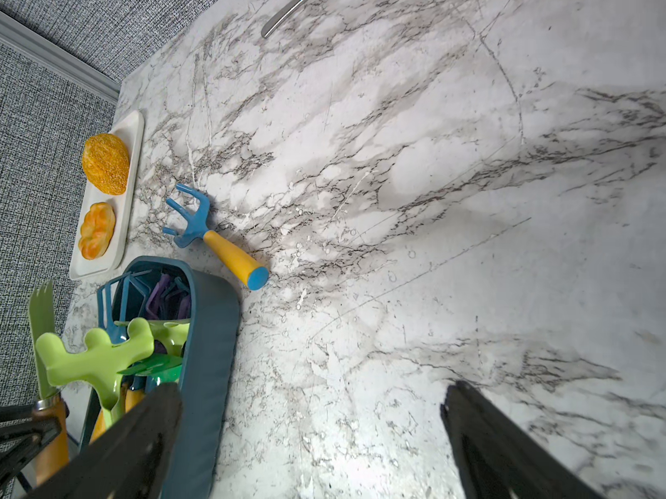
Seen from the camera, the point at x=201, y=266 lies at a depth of 35.4 cm.
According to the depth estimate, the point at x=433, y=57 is 24.5 cm from the camera.
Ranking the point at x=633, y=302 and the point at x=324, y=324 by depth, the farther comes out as the point at x=324, y=324.
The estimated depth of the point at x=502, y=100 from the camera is 21.1 cm.
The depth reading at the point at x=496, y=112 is 21.1 cm.
